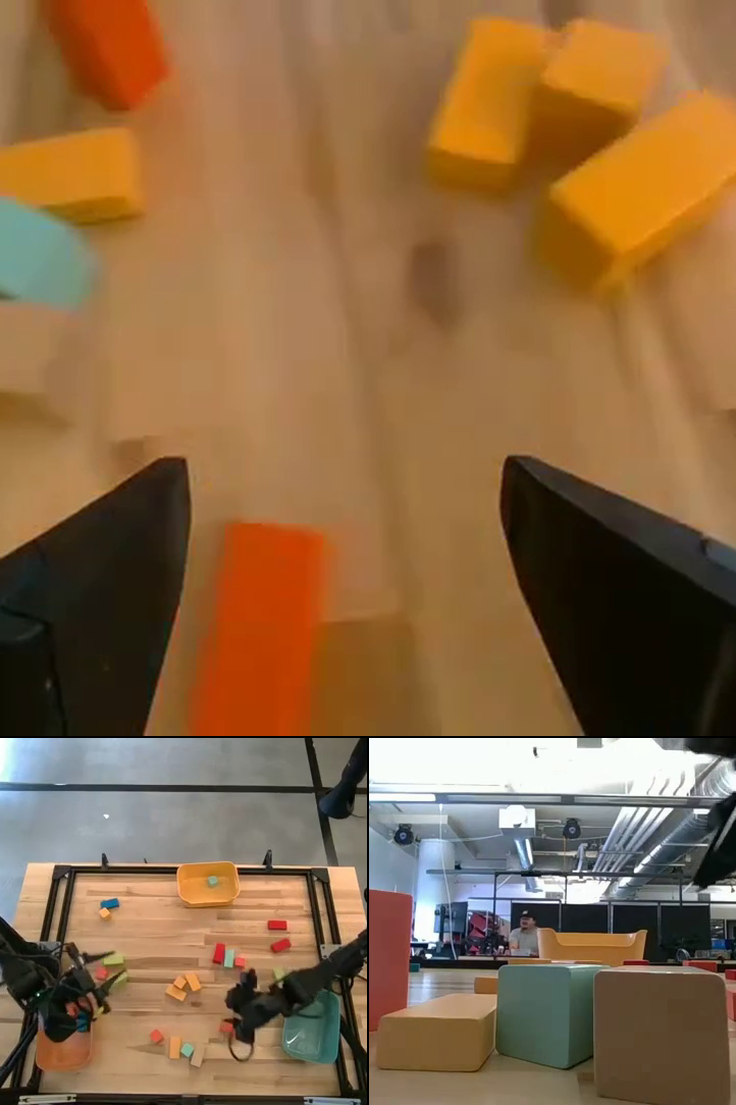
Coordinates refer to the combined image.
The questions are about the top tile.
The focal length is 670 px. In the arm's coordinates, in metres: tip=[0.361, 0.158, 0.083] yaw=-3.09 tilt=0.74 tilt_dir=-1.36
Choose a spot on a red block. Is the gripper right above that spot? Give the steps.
Red block: at (260, 612)
Spot straight below the gripper: (377, 546)
Error right in the picture ~ -0.031 m
Error up in the picture ~ -0.018 m
Picture right, in the arm's axes = (cos(yaw), sin(yaw)) = (cos(-3.09), sin(-3.09)) = (-0.999, -0.052)
Picture up, in the arm's axes = (-sin(yaw), cos(yaw)) = (0.052, -0.999)
Move = error right * picture right + error up * picture up = -0.031 * (-0.999, -0.052) + (-0.018) * (0.052, -0.999) = (0.030, 0.020) m
Goal = tip + move = (0.361, 0.158) + (0.030, 0.020) = (0.391, 0.178) m
Length of the move = sqrt(0.030**2 + 0.020**2) = 0.036 m
Lined up (within 0.02 m)? 0.036 >= 0.02, so no
